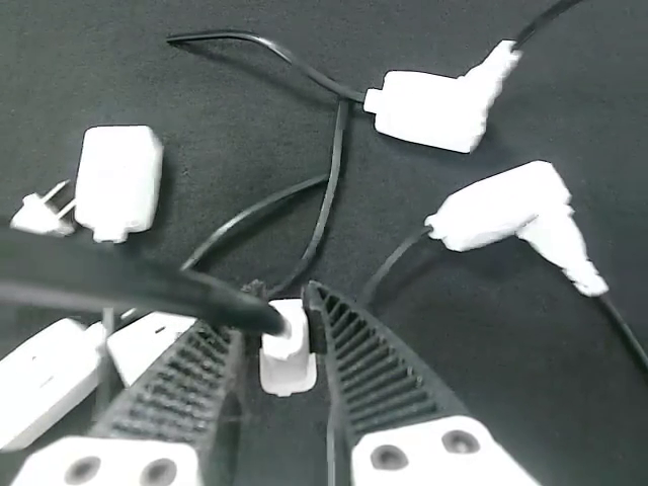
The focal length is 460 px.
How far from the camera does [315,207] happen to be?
22.4cm

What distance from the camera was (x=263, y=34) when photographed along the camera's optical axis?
26.3 centimetres

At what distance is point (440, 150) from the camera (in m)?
0.231

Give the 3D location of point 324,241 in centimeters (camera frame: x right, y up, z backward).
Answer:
(0.3, -0.3, -21.7)

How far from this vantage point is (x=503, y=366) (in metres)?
0.193

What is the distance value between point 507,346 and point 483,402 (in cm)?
2.6

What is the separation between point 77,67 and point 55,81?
0.57 inches

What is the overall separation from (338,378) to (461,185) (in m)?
0.154

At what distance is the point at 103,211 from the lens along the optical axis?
0.212 metres

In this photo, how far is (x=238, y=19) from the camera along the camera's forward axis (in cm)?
26.8

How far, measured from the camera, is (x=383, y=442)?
76 mm

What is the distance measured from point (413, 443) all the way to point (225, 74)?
22.7 cm

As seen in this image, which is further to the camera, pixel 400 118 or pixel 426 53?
pixel 426 53

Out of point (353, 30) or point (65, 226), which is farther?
point (353, 30)

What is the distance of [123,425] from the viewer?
81mm

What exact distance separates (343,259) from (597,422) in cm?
12.2

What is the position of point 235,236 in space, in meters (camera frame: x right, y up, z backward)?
(-0.040, -0.001, -0.221)

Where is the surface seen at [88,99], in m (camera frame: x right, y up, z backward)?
(-0.126, 0.074, -0.254)

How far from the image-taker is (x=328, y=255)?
215 millimetres

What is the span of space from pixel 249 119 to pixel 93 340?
130 mm
